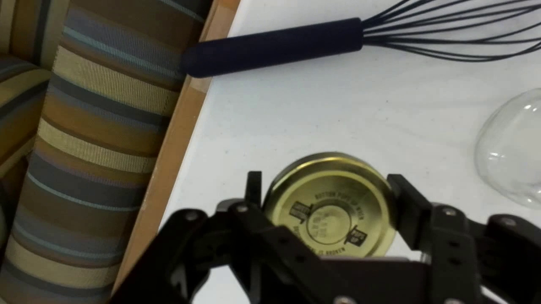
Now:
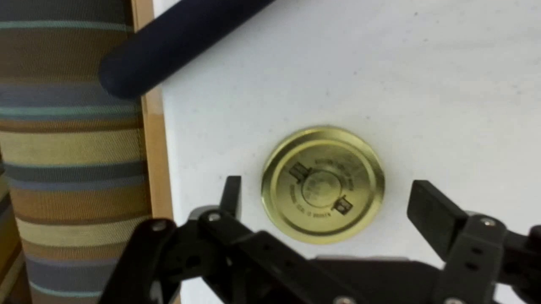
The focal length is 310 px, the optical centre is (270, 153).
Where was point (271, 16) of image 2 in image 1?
[306, 65]
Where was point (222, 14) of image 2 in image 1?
[279, 57]
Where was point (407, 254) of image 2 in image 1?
hidden
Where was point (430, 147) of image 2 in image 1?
hidden
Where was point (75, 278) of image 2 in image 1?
[69, 183]
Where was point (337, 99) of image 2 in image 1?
[324, 134]
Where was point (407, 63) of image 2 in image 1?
[375, 130]
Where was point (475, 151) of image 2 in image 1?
hidden
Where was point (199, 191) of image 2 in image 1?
[207, 156]
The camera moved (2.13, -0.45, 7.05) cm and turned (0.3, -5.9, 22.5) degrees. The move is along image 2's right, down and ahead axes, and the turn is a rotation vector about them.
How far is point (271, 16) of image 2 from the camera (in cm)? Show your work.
In image 1: (306, 65)
Lens distortion: small
Without the rotation = (306, 65) rotated by (-0.3, 5.9, -22.5) degrees = (301, 52)
Shift in y = 52 - 16 = 36 px
Pixels from centre = 52 - 153 = -101 px
Depth = (focal length * move down - pixels from centre * move ahead) / shift = (310 * (-0.45) - (-101) * 7.05) / 36 = (-139.5 - (-712.05)) / 36 = 572.55 / 36 = 15.9 cm
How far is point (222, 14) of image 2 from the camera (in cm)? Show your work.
In image 1: (279, 57)
Lens distortion: small
Without the rotation = (279, 57) rotated by (-0.3, 5.9, -22.5) degrees = (273, 56)
Shift in x = 273 - 222 = 51 px
Pixels from centre = 273 - 270 = 3 px
Depth = (focal length * move right - pixels from centre * move ahead) / shift = (310 * 2.13 - 3 * 7.05) / 51 = (660.3 - 21.15) / 51 = 639.15 / 51 = 12.5 cm
